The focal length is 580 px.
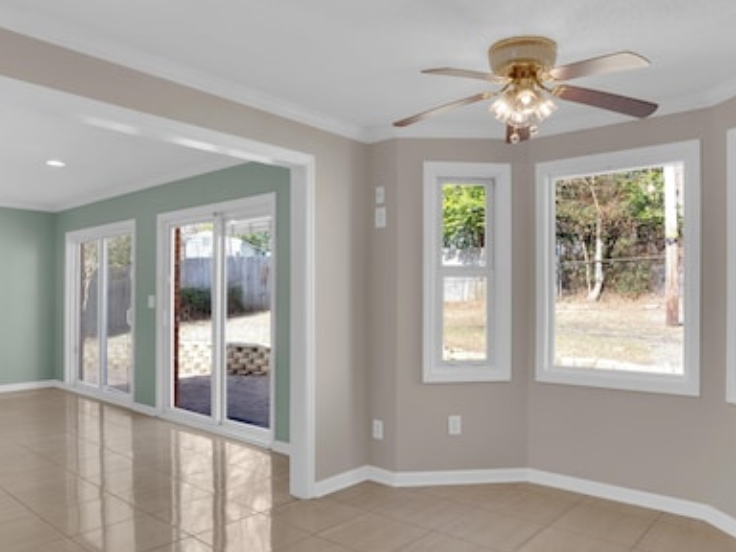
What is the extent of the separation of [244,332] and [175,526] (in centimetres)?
244

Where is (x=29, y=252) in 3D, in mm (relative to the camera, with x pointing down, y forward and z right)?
(-309, 7923, -4614)

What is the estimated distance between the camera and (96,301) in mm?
7465

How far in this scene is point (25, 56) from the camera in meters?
2.56

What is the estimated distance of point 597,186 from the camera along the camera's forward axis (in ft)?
12.8

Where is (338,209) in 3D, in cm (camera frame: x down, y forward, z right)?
(-45, 405, -21)

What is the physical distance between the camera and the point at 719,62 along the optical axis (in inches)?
118

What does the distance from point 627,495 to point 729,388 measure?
0.94 metres

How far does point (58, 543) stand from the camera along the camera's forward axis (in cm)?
306

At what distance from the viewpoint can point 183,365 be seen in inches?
242

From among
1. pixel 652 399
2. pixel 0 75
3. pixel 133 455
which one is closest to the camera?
pixel 0 75

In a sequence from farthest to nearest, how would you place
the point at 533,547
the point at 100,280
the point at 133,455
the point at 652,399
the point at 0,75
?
the point at 100,280 > the point at 133,455 > the point at 652,399 > the point at 533,547 > the point at 0,75

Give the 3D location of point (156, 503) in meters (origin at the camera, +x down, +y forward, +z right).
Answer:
(1.48, 3.68, -1.37)

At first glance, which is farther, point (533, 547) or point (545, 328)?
point (545, 328)

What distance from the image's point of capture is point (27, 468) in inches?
172

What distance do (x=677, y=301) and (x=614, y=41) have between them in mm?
1692

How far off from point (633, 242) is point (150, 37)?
10.1 ft

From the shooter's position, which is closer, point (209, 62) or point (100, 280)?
point (209, 62)

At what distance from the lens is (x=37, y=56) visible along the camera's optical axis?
2.60 metres

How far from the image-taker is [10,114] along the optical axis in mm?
4038

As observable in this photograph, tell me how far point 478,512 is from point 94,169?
4813 mm

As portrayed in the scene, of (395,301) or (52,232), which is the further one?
(52,232)

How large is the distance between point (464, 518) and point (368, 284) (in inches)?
67.6
